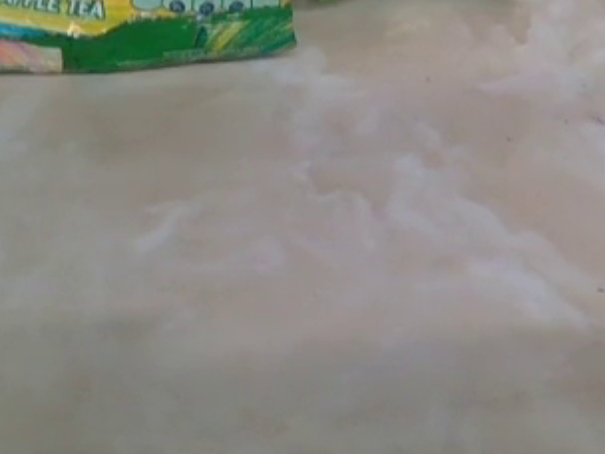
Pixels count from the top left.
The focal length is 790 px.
Depth comparison of the spot at 502,26 and the spot at 385,206: the farther is the spot at 502,26.
The range from the camera to the spot at 403,132 is 209 millimetres.
In camera coordinates, the spot at 74,361 has a depth of 178 millimetres.
